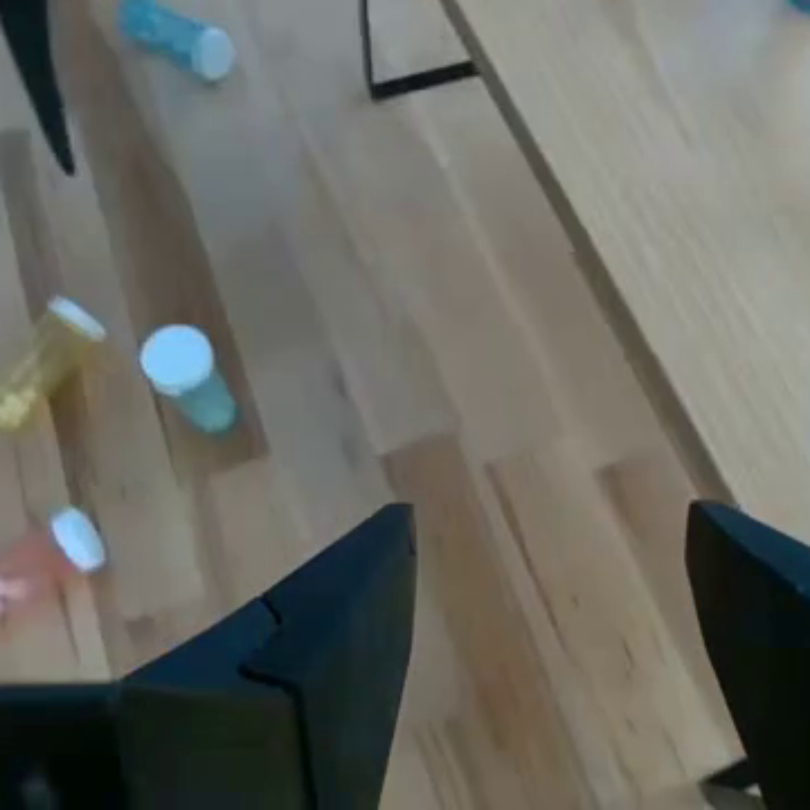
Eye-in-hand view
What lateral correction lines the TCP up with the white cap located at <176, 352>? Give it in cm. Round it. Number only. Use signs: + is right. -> -14
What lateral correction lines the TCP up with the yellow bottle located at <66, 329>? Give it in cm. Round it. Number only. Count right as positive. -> -21
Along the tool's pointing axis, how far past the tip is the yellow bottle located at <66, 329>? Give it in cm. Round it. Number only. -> 22
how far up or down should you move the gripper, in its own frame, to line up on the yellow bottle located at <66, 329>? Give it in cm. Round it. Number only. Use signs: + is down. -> 3
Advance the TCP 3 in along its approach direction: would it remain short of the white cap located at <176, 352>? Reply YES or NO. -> YES.
